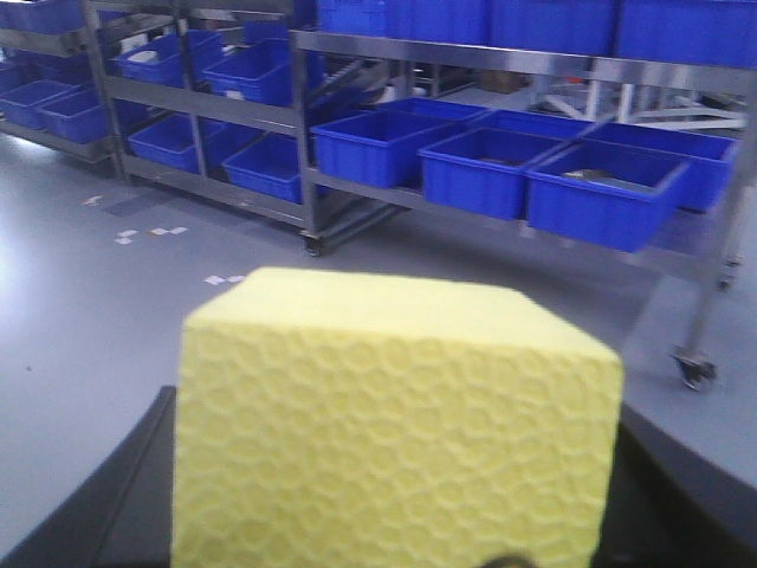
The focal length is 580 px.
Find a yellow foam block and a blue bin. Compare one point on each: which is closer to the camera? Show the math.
Yellow foam block: pixel (374, 420), depth ≈ 7.8 cm
Blue bin: pixel (584, 210), depth ≈ 157.8 cm
Comparison: 7.8 < 157.8
Answer: yellow foam block
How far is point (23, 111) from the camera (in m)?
3.158
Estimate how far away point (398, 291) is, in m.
0.100
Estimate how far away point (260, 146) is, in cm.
262.2
